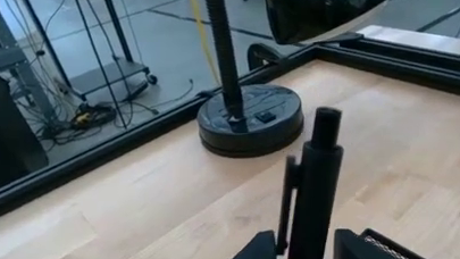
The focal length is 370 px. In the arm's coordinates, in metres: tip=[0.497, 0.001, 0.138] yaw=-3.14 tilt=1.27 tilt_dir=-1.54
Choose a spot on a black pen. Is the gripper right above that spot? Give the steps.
Black pen: at (311, 177)
Spot straight below the gripper: (301, 241)
Offset right in the picture: about 0.003 m
Offset up in the picture: about -0.002 m
Picture right, in the arm's axes = (cos(yaw), sin(yaw)) = (cos(-3.14), sin(-3.14)) = (-1.000, -0.002)
Picture up, in the arm's axes = (-sin(yaw), cos(yaw)) = (0.002, -1.000)
Move = offset right * picture right + offset up * picture up = 0.003 * (-1.000, -0.002) + (-0.002) * (0.002, -1.000) = (-0.003, 0.002) m
New position = tip + move = (0.497, 0.001) + (-0.003, 0.002) = (0.494, 0.003) m
Length of the move = sqrt((-0.003)^2 + 0.002^2) = 0.004 m
Lined up (within 0.02 m)? 0.004 < 0.02, so yes
